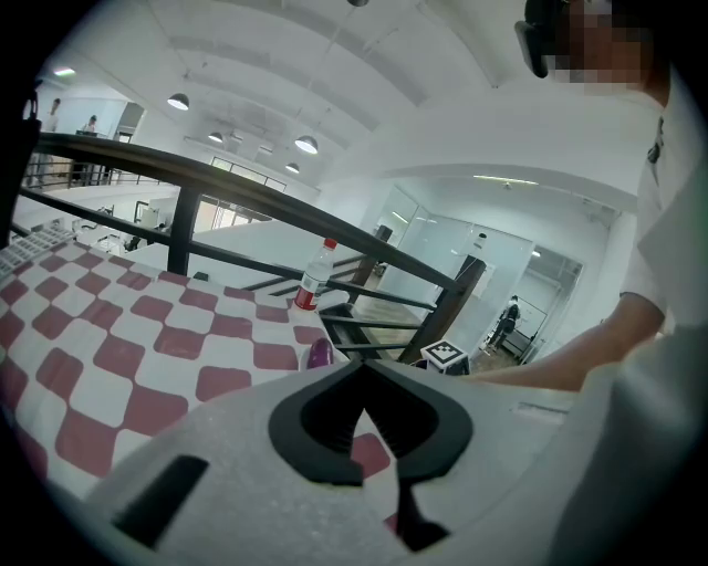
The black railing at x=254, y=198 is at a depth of 16 inches.
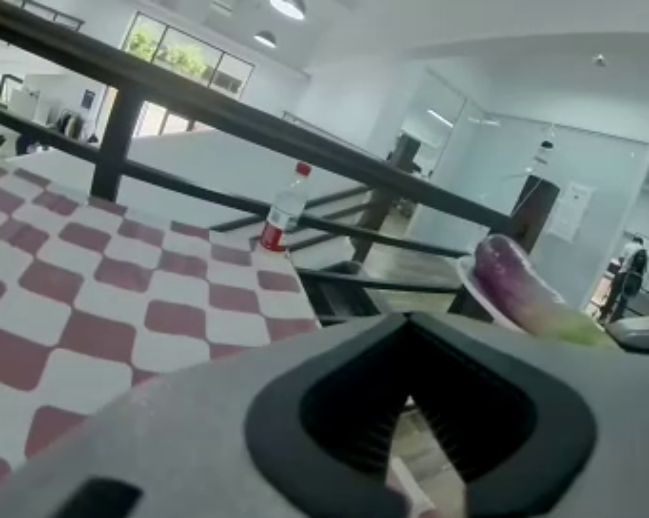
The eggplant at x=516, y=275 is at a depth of 7 inches.
